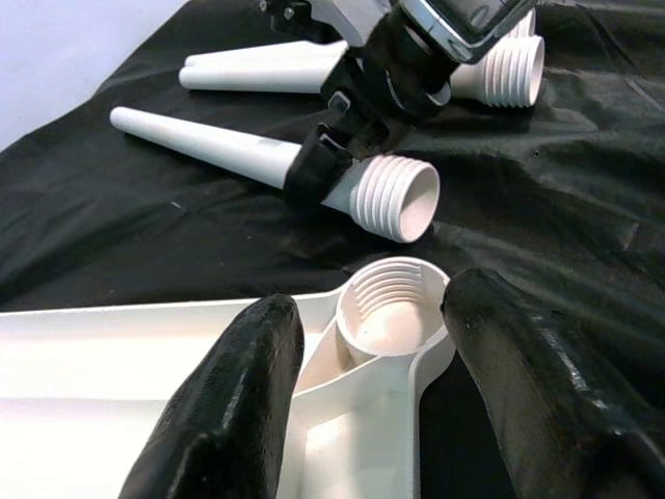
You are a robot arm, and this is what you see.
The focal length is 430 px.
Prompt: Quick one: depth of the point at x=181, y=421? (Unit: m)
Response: 0.060m

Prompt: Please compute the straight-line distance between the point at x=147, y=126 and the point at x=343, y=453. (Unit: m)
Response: 0.335m

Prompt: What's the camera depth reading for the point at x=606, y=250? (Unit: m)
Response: 0.210m

